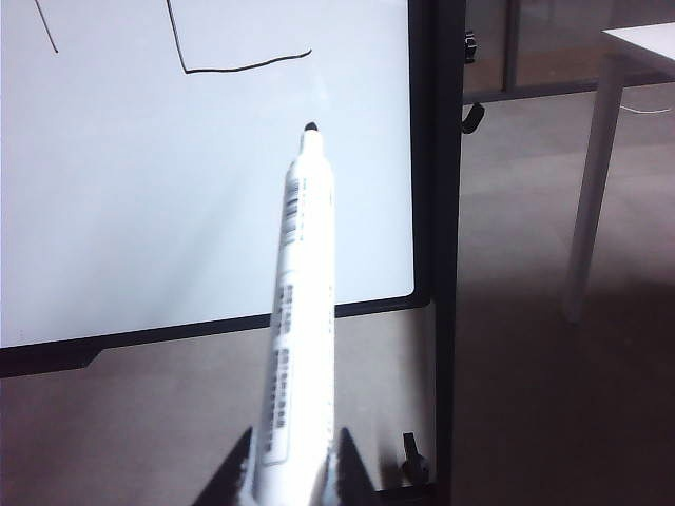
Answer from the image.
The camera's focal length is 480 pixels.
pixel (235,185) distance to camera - 39.8 centimeters
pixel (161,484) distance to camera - 112.1 centimeters
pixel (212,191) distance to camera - 39.9 centimeters
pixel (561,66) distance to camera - 315.5 centimeters
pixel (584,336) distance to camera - 139.9 centimeters
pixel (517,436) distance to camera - 114.0 centimeters
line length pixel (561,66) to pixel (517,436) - 279.4 centimeters
